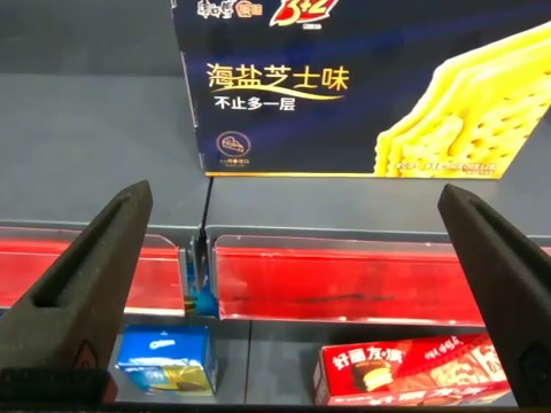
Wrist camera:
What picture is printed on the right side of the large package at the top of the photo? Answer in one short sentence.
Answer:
It shows a big yellow cracker with small holes and a wavy edge.
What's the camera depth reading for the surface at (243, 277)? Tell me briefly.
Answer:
Depth: 7 inches.
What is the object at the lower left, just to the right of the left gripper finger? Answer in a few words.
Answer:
A small blue Oreo box
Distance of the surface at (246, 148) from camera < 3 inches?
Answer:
No
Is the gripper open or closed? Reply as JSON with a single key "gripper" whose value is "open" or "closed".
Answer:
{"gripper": "open"}
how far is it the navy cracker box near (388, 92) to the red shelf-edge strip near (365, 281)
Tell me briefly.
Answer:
approx 4 inches
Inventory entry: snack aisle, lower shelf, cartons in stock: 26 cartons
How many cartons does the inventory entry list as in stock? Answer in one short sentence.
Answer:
The entry lists 26 cartons in stock.
